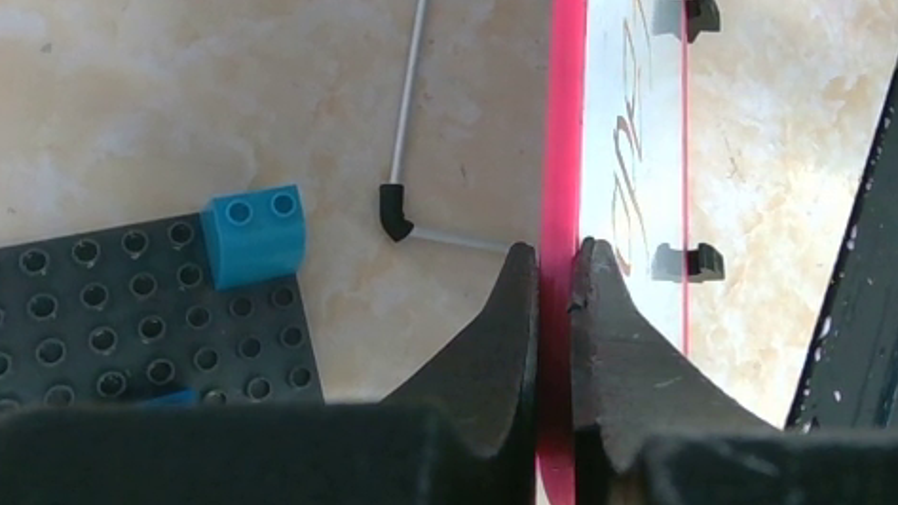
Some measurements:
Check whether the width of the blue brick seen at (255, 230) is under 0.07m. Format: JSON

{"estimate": true}

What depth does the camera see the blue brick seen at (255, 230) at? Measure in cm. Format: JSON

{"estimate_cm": 29.8}

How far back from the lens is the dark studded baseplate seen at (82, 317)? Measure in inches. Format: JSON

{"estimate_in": 11.4}

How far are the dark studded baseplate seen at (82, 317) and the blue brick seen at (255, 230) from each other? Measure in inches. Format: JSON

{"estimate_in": 2.6}

